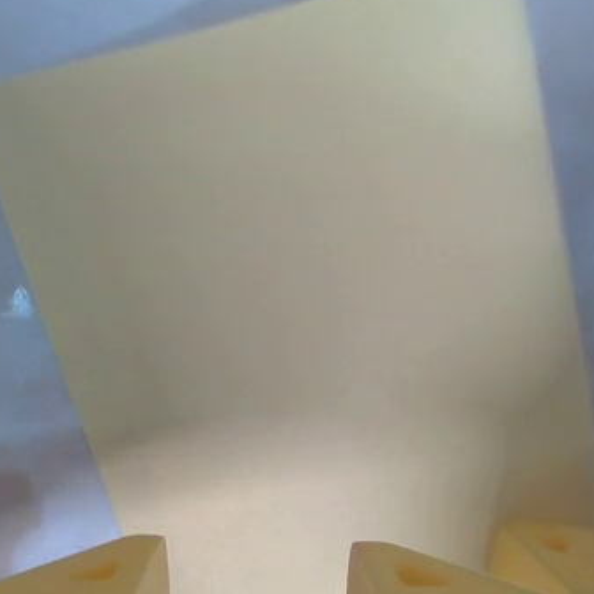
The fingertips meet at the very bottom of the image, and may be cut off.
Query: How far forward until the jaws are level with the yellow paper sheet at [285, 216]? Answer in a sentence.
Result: The yellow paper sheet is 0.047 metres ahead.
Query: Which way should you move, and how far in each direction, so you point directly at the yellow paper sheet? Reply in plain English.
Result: 0.004 metres to the right and 0.035 metres up, then it's aligned.
